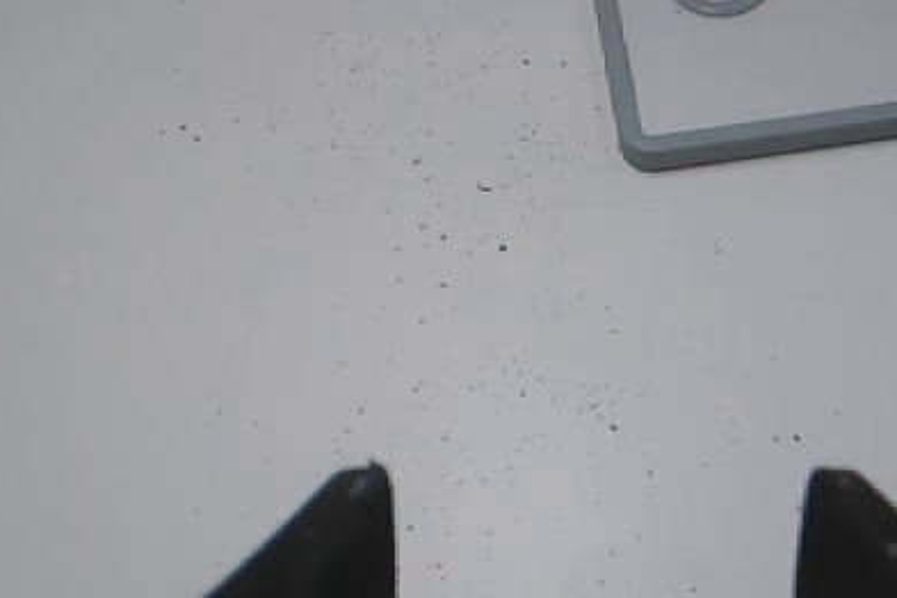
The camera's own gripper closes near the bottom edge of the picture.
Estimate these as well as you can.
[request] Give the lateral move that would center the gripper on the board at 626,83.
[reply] Right: 0.016 metres
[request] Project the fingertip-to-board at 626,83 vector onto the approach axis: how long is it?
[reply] 0.287 metres
